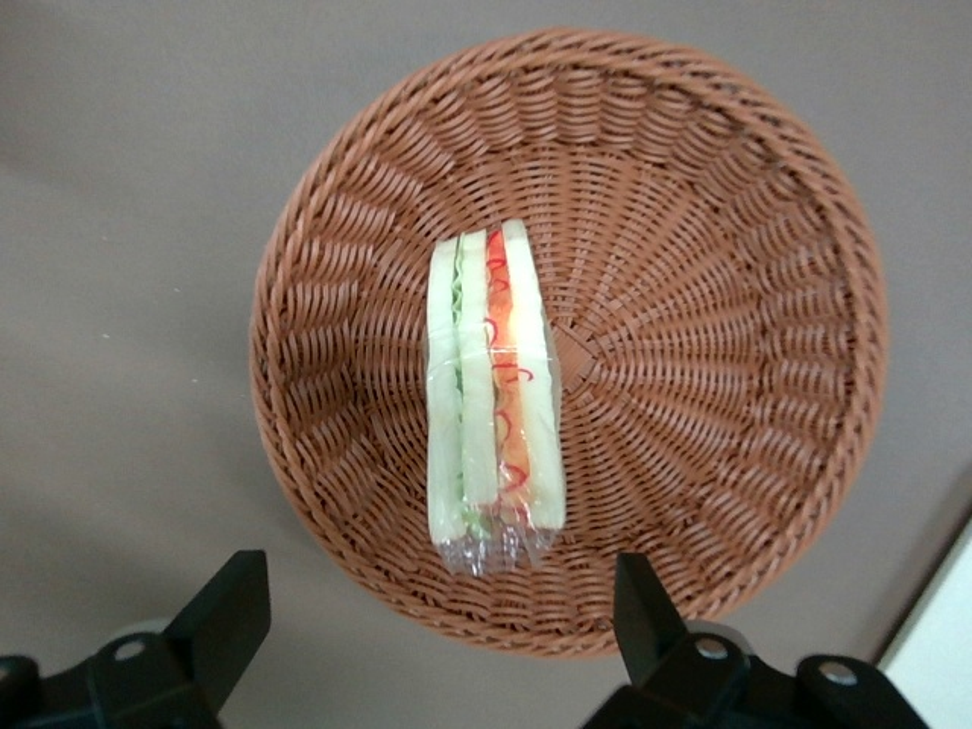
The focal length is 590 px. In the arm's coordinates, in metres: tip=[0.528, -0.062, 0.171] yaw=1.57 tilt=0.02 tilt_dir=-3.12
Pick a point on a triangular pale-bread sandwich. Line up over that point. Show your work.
Triangular pale-bread sandwich: pixel (494, 404)
Spot straight below the gripper: (455, 501)
Error right in the picture ≈ 0.015 m
Error up in the picture ≈ 0.030 m
Picture right, in the arm's axes = (cos(yaw), sin(yaw)) = (cos(1.57), sin(1.57)) = (0.001, 1.000)
Picture up, in the arm's axes = (-sin(yaw), cos(yaw)) = (-1.000, 0.001)
Move = error right * picture right + error up * picture up = 0.015 * (0.001, 1.000) + 0.030 * (-1.000, 0.001) = (-0.030, 0.015) m
Target = tip + move = (0.528, -0.062) + (-0.030, 0.015) = (0.498, -0.047) m
Distance to move = sqrt((-0.030)^2 + 0.015^2) = 0.034 m
Lined up before moving (within 0.02 m)? 0.034 >= 0.02, so no
